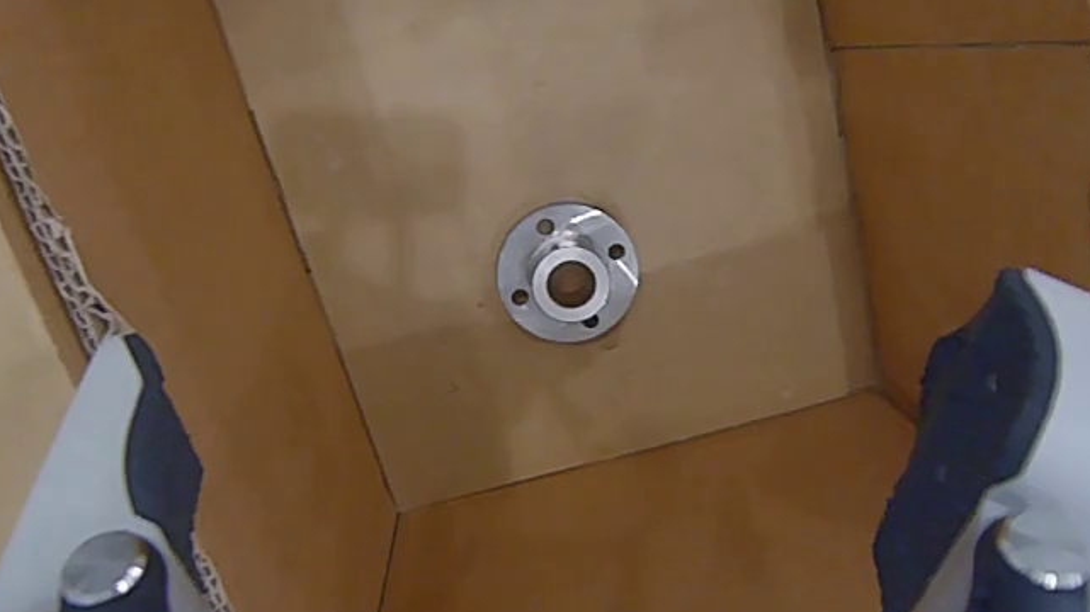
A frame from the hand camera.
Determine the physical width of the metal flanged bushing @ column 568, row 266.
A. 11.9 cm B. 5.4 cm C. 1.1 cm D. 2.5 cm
B. 5.4 cm

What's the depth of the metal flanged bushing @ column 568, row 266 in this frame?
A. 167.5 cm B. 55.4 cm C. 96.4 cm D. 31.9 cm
D. 31.9 cm

